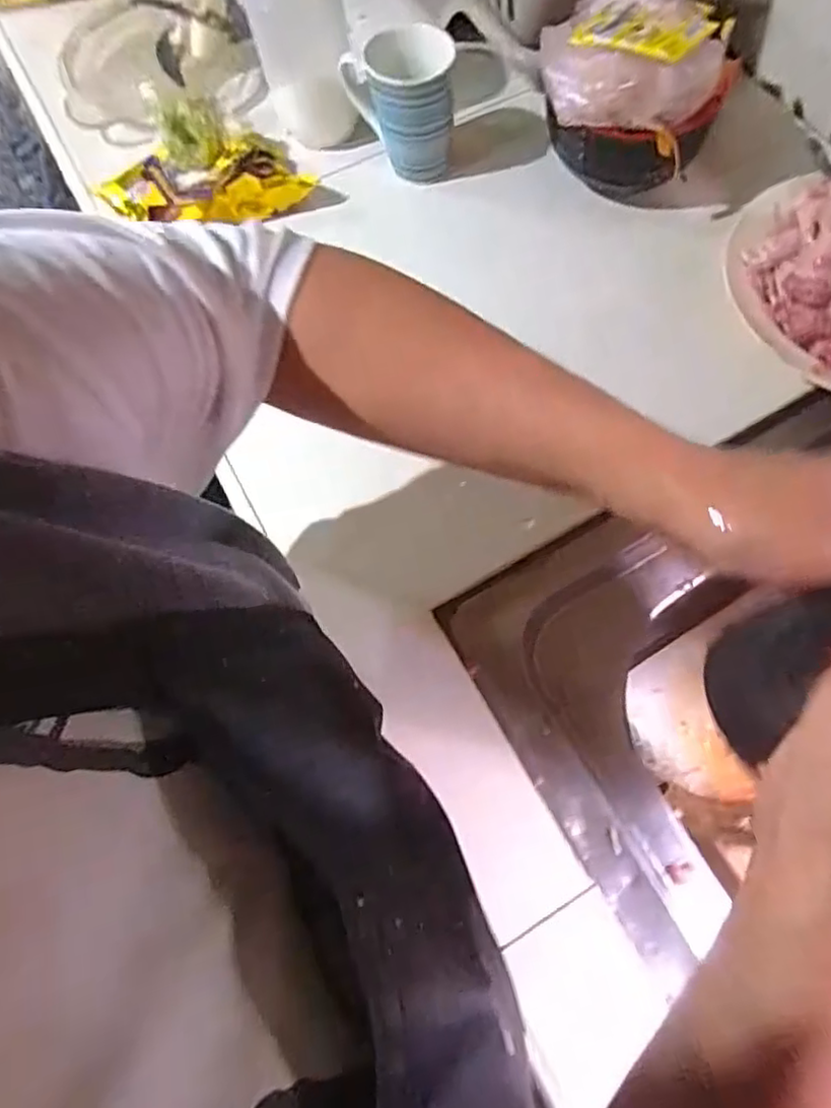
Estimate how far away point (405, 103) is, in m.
0.51
